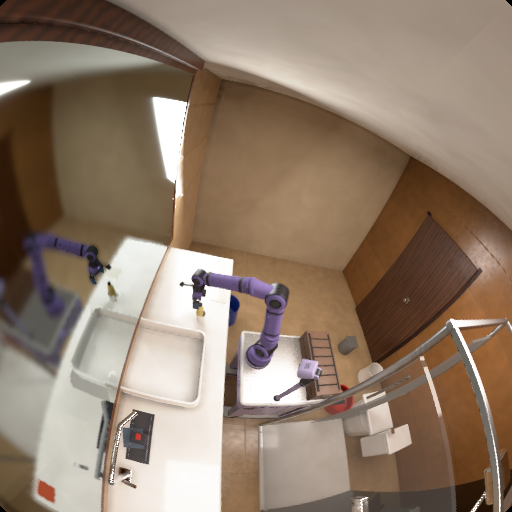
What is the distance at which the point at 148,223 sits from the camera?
3.410 ft

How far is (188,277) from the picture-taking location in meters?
1.84

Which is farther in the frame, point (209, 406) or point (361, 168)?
point (361, 168)

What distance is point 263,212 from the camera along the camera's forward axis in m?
3.29

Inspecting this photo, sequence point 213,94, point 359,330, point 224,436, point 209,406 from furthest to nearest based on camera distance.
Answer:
point 359,330
point 213,94
point 224,436
point 209,406

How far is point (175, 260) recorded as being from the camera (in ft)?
6.38

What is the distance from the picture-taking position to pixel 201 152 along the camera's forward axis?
2.42 metres

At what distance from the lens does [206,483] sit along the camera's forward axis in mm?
700

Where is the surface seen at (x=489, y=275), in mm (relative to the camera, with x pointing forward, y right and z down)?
(1243, 2363, 197)

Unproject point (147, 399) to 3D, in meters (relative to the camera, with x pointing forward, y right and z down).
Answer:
(1.002, -0.667, 0.883)

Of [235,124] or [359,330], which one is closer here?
[235,124]

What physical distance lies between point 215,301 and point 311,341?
828 millimetres

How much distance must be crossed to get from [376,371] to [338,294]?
5.089 ft

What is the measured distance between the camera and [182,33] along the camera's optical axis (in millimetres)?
422

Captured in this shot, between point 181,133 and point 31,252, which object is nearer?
point 31,252

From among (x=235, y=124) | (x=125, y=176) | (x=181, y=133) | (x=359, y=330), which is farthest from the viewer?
(x=359, y=330)

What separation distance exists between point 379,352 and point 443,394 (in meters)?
1.24

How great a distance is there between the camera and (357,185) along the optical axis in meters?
2.96

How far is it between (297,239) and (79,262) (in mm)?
3415

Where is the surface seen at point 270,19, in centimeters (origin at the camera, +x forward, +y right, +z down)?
(27.1, 3.3, -53.1)

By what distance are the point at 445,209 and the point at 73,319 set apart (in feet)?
11.02

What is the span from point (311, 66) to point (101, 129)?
2.512 ft

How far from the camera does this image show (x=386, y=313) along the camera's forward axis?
2670 millimetres
